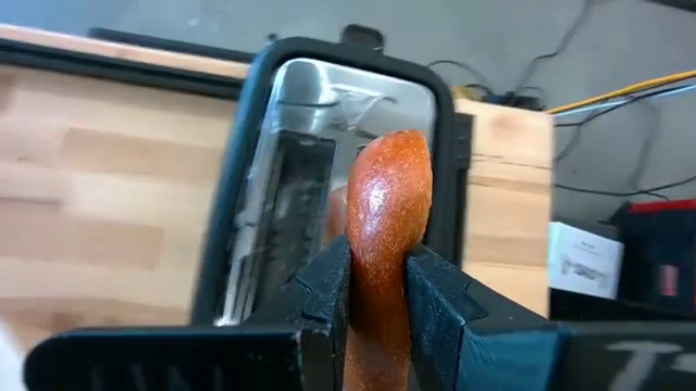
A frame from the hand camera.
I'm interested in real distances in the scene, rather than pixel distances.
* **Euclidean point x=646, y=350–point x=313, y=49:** 214 millimeters
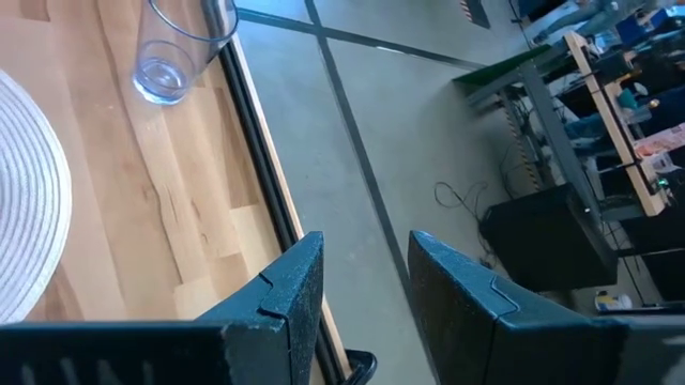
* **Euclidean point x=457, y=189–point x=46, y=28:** 2329 millimeters
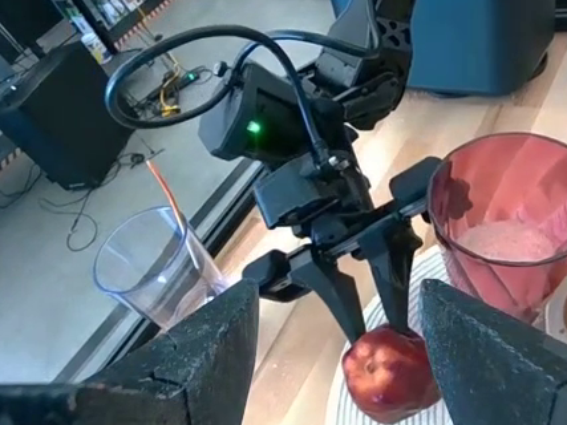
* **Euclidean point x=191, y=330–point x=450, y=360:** 52 millimeters
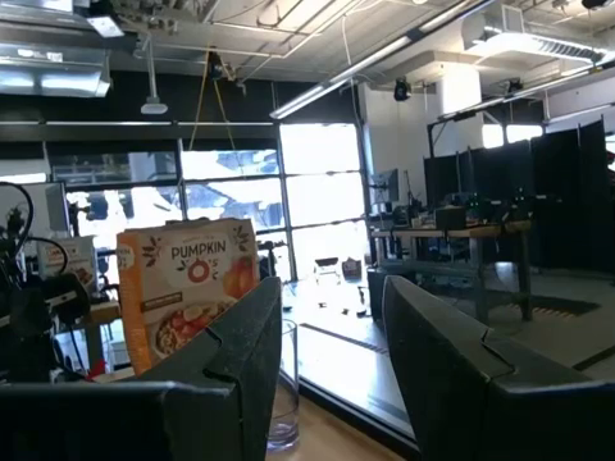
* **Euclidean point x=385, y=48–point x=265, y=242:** 2880 millimeters
